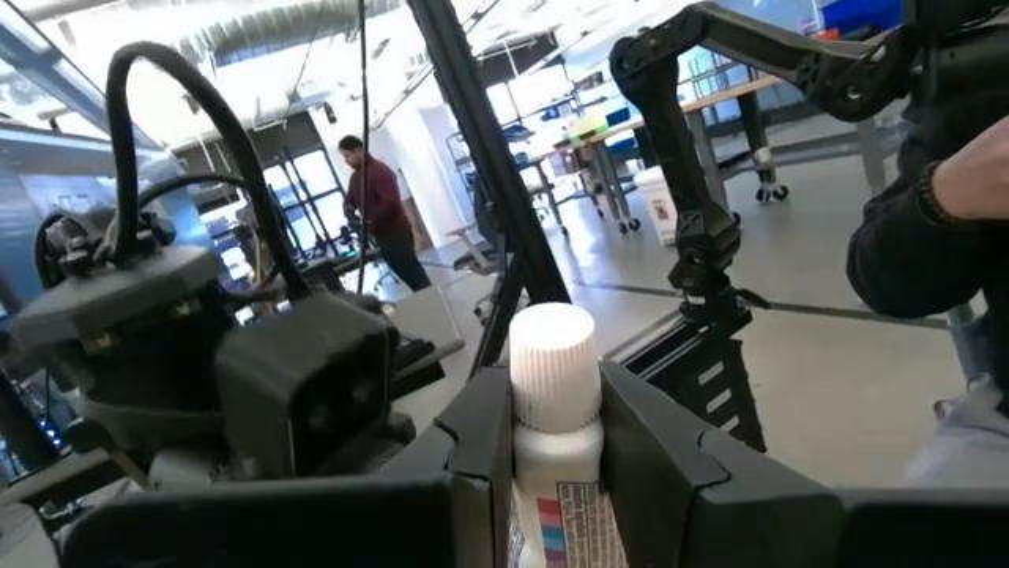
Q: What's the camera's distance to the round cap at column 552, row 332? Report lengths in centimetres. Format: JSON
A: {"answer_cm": 9}
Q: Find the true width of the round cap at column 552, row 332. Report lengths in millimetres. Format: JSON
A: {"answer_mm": 16}
